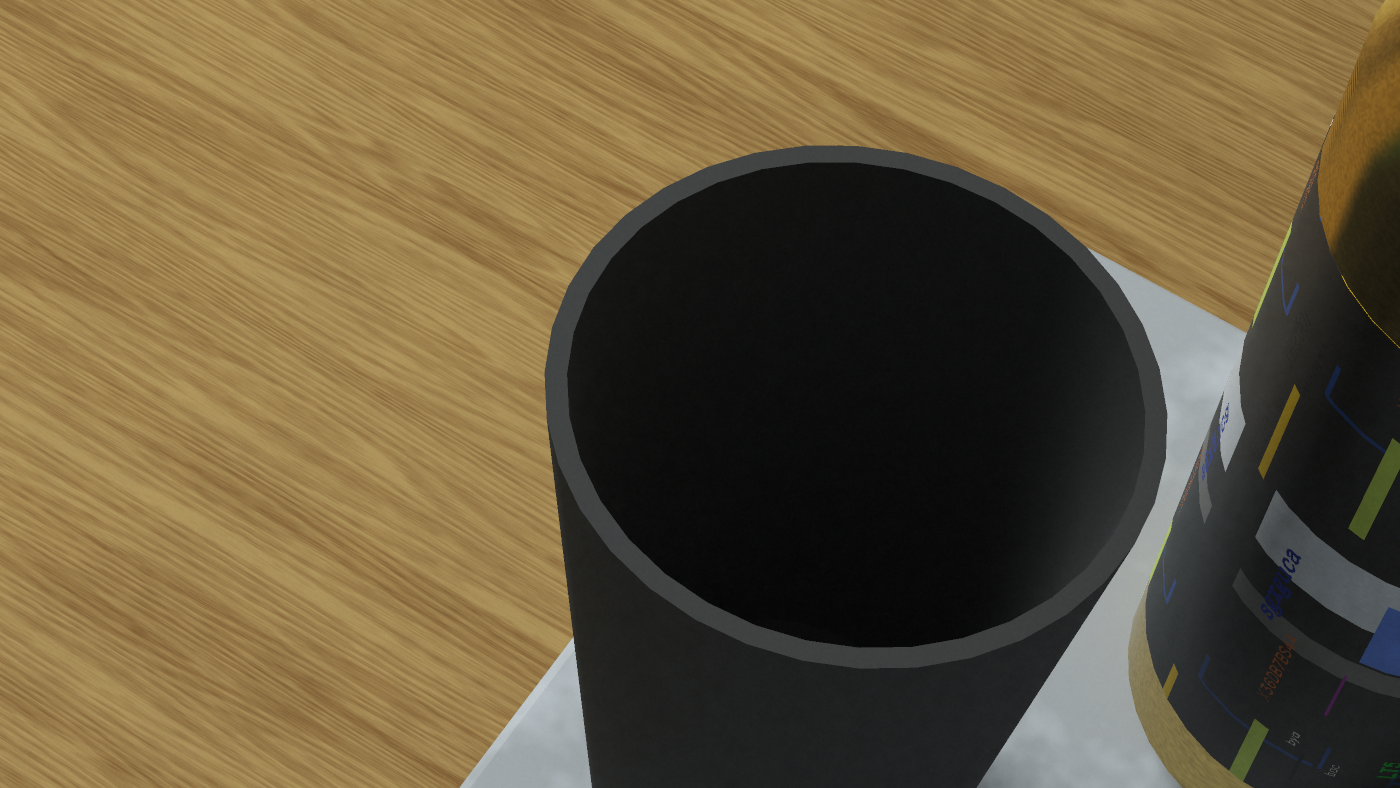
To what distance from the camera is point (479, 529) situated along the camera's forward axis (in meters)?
1.415

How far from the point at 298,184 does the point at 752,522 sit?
1.028m

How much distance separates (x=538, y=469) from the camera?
1435 millimetres

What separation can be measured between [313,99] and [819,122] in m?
0.246

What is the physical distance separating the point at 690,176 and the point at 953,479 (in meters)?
0.073

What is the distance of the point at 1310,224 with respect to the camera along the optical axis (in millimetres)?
432

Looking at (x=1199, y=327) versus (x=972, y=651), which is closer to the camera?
(x=972, y=651)

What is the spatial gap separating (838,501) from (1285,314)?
9.0 cm

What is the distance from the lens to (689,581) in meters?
0.515

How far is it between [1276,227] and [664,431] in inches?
43.65

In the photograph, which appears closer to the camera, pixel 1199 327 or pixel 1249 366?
pixel 1249 366

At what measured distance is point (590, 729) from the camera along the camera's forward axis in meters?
0.482

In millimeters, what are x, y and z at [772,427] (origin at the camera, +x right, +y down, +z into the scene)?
(11, 5, 492)

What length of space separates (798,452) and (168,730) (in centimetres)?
89.3

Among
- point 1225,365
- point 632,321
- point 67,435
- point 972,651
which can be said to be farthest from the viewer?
point 67,435

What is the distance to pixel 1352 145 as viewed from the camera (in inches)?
16.26

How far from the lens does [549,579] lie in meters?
1.404

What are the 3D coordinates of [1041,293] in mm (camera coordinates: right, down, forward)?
(48, -14, 451)

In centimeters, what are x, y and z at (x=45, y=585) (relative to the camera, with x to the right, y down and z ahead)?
(-28.3, 8.3, 138.0)

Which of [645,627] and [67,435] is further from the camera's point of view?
[67,435]

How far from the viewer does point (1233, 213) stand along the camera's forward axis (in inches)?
61.02

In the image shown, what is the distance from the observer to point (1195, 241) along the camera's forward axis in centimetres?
153.8

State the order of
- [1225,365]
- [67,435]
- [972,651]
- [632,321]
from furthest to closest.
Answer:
[67,435] → [1225,365] → [632,321] → [972,651]
